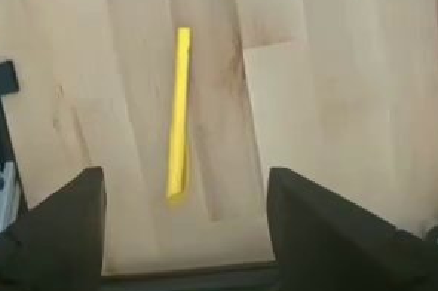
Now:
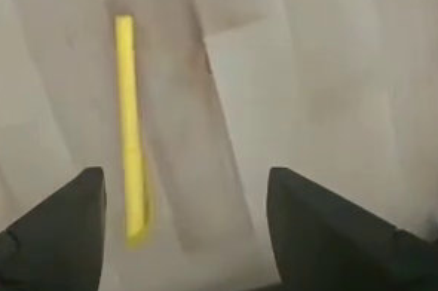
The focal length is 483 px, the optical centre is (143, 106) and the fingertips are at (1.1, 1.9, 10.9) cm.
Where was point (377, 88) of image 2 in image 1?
[381, 107]
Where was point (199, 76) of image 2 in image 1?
[237, 79]
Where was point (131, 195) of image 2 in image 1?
[173, 166]
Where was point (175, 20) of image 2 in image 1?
[223, 34]
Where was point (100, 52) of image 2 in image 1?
[164, 52]
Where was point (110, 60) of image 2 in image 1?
[171, 59]
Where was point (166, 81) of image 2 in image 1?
[211, 80]
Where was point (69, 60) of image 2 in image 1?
[141, 55]
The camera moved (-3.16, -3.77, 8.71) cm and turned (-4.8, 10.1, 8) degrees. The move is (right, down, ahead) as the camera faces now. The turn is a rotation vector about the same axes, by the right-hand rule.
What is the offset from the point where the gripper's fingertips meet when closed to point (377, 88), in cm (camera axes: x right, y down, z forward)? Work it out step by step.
In image 1: (381, 107)
Lens distortion: small
Without the rotation = (381, 107) rotated by (4.8, -10.1, -8) degrees = (279, 42)
Shift in x = 279 - 377 = -98 px
Pixels from centre = 279 - 143 = 136 px
Depth = (focal length × move right - pixels from centre × move ahead) / shift = (483 × (-3.16) - 136 × 8.71) / (-98) = (-1526.28 - 1184.56) / (-98) = -2710.84 / (-98) = 27.7 cm
Right of the camera = (x - centre x) × depth / focal length = (377 - 143) × 27.7 / 483 = 13.4 cm
Down from the camera = (y - centre y) × depth / focal length = (88 - 106) × 27.7 / 483 = -1.0 cm
From the fingertips = (right, down, depth) - fingertips = (13.4, -1.0, 27.7) - (1.1, 1.9, 10.9) = (12.3, -2.9, 16.8) cm
Between the fingers? no
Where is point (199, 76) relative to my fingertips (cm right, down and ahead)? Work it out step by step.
In image 1: (237, 79)
Lens distortion: small
Without the rotation = (237, 79) rotated by (4.8, -10.1, -8) degrees = (144, 32)
Shift in x = 144 - 199 = -55 px
Pixels from centre = 144 - 143 = 1 px
Depth = (focal length × move right - pixels from centre × move ahead) / shift = (483 × (-3.16) - 1 × 8.71) / (-55) = (-1526.28 - 8.71) / (-55) = -1534.99 / (-55) = 27.9 cm
Right of the camera = (x - centre x) × depth / focal length = (199 - 143) × 27.9 / 483 = 3.2 cm
Down from the camera = (y - centre y) × depth / focal length = (76 - 106) × 27.9 / 483 = -1.7 cm
From the fingertips = (right, down, depth) - fingertips = (3.2, -1.7, 27.9) - (1.1, 1.9, 10.9) = (2.1, -3.6, 17.0) cm
Between the fingers? no
